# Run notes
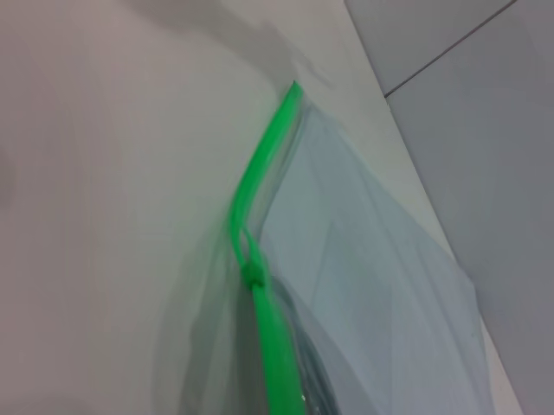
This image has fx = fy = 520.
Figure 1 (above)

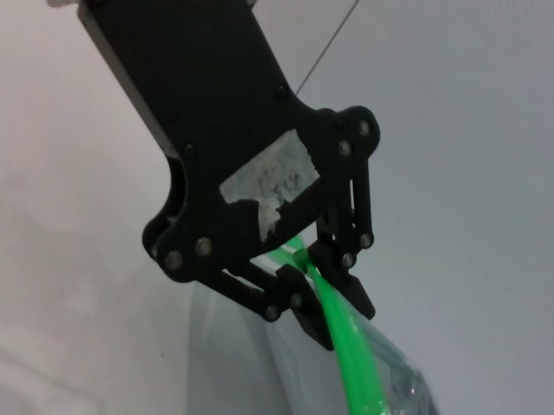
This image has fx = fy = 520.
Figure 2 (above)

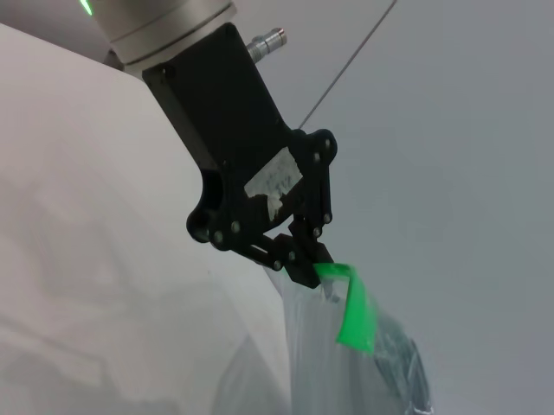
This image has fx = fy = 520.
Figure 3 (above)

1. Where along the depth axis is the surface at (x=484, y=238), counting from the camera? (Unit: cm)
43.4 cm
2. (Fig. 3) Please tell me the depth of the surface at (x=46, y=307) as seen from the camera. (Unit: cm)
34.3 cm
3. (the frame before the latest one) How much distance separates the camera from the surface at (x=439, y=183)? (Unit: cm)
44.1 cm
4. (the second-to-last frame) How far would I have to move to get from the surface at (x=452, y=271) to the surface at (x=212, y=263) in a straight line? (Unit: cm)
31.6 cm
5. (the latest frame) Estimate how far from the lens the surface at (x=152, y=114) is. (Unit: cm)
66.1 cm
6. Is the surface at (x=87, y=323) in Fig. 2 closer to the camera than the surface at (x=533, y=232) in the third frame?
Yes
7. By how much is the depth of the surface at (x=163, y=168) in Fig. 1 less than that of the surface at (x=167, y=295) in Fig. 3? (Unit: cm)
20.7 cm
